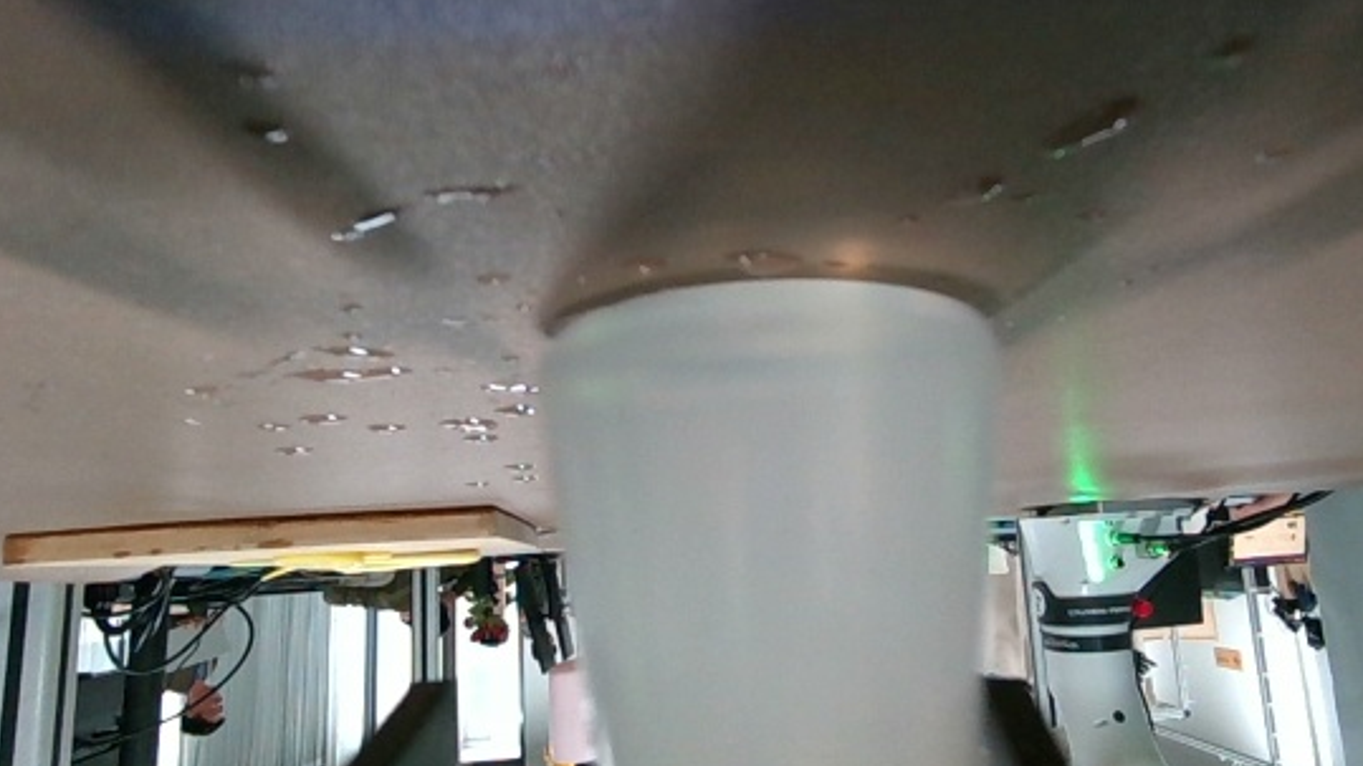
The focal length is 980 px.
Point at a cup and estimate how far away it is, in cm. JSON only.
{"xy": [775, 441], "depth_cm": 12.4}
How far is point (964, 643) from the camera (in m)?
0.14
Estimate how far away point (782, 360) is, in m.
0.12
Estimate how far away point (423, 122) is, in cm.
7.7
